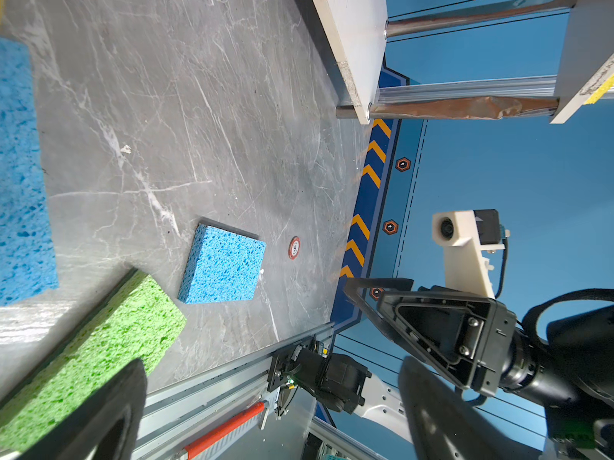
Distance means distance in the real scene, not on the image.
Point (476,429) and point (431,89) are 97 cm apart.
Point (308,438) and point (201,326) are 72 cm apart.
Point (296,348) and point (117,21) are 54 cm apart.
The picture puts point (476,429) at a depth of 7 cm.
The distance between the lens and point (117,21) is 16 cm.
The nearer to the camera, of point (308,438) and point (96,172), is point (96,172).
